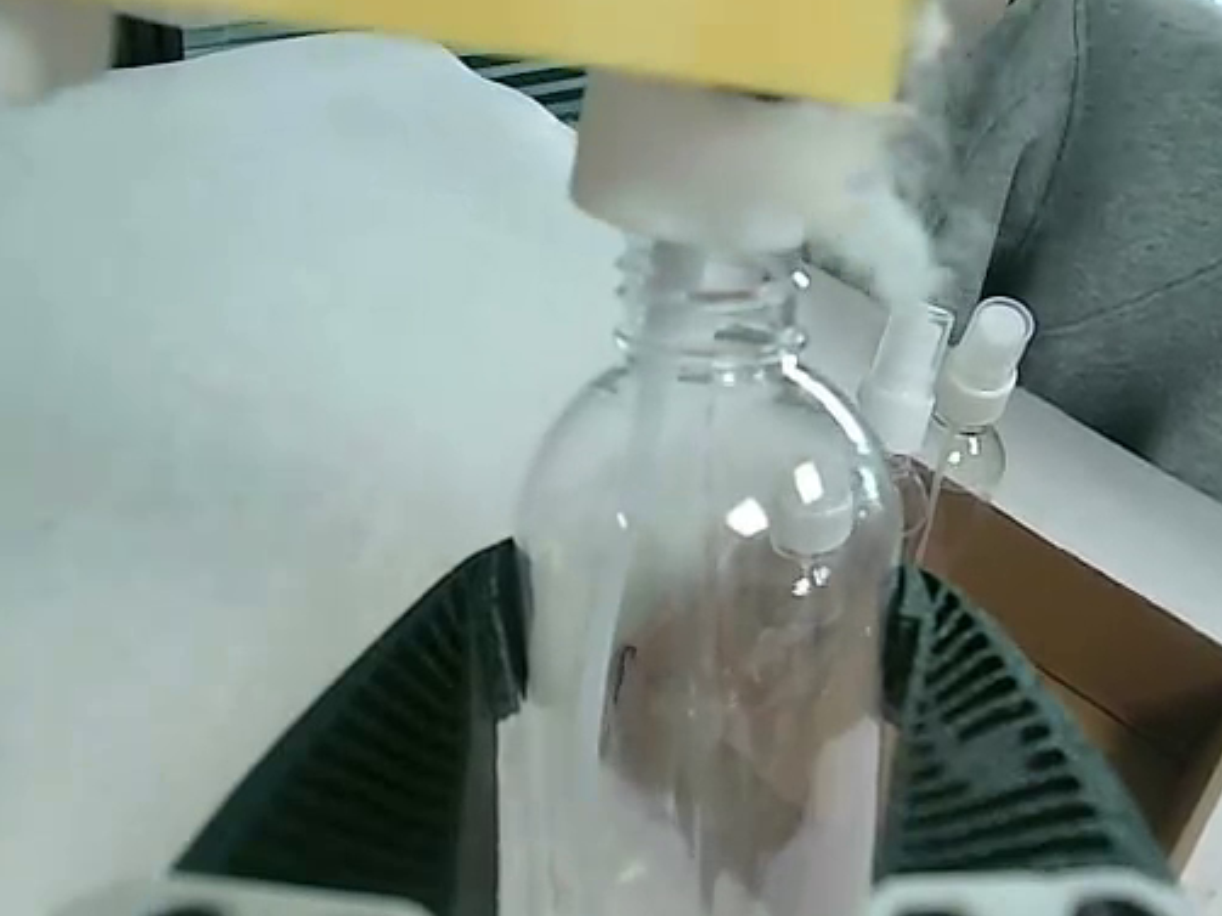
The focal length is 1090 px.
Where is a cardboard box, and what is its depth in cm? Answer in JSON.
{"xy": [1167, 703], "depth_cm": 36.7}
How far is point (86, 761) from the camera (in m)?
0.308
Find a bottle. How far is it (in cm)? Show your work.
Location: (708, 533)
Endpoints: (531, 614), (880, 641)
Span in the image = √((880 - 531)² + (641 - 614)²) = 350 px
True span ≈ 4.0 cm
Distance = focal length × true span / span in the image = 1090 × 4.0 / 350 = 12.5 cm
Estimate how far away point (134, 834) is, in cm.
29.5
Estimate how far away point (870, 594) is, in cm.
12.3
